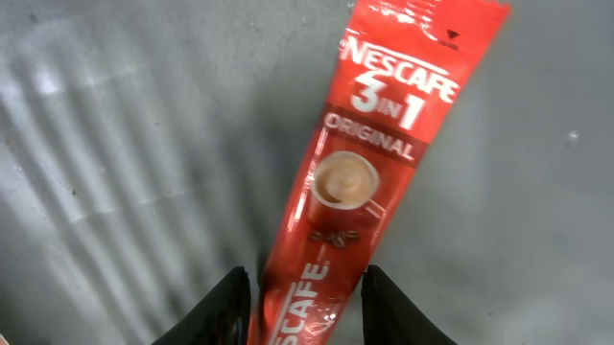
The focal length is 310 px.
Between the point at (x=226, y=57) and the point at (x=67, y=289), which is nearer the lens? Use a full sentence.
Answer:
From the camera's viewpoint, the closer of the point at (x=67, y=289) and the point at (x=226, y=57) is the point at (x=226, y=57).
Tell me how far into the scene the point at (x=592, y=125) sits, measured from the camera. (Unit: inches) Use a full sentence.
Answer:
The camera sees the point at (x=592, y=125) at a depth of 3.5 inches.
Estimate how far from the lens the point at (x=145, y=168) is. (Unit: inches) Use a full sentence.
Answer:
The camera sees the point at (x=145, y=168) at a depth of 3.7 inches.
